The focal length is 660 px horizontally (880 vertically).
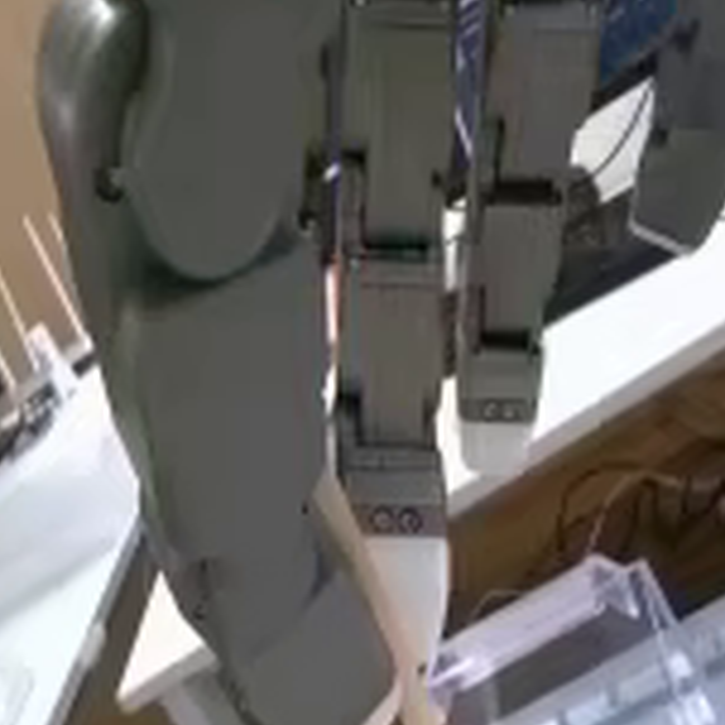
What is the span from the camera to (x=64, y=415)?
3.183ft

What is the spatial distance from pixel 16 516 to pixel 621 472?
134.8 cm

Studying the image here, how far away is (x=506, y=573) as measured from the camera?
160.1 cm

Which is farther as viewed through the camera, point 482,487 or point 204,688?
point 204,688

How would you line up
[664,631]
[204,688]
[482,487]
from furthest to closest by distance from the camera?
[204,688], [482,487], [664,631]

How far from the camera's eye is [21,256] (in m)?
2.604

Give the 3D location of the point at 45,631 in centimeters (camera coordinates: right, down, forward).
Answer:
(-41.3, 26.5, 85.3)

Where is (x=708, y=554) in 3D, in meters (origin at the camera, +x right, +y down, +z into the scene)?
(0.748, 0.313, 1.389)

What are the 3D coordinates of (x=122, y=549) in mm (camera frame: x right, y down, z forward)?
(-335, 197, 916)

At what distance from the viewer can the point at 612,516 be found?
158.9 centimetres

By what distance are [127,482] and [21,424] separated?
0.195 meters

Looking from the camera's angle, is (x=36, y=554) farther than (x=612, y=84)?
Yes

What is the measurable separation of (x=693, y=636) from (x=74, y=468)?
0.829 metres

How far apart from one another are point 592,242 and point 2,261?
2.508m

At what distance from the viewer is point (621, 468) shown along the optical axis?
5.414ft

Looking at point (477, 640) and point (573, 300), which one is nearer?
point (477, 640)

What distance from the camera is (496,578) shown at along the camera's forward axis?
1606 mm

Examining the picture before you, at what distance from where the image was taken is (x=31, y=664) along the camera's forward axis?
0.806 m

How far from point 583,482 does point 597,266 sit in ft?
3.533

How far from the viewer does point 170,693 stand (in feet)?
2.162

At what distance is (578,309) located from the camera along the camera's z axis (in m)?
0.697

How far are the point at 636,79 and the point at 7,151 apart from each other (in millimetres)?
2406

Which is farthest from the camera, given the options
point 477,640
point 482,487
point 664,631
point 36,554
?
point 36,554
